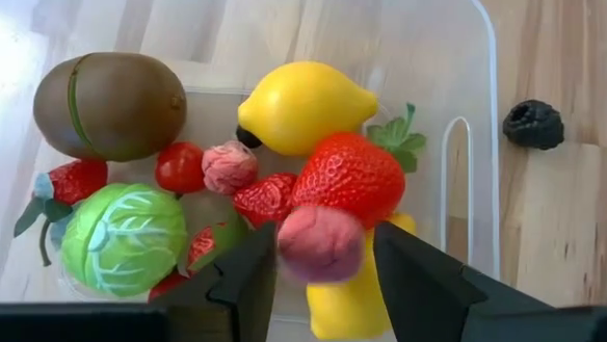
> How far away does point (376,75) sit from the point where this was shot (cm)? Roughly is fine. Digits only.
18
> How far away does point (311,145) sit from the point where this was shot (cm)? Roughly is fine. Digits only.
15
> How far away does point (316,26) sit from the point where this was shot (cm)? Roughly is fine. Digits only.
18
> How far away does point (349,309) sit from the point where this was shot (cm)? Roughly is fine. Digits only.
14
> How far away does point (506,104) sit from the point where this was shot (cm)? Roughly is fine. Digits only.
17
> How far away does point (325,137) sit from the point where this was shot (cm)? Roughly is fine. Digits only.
14
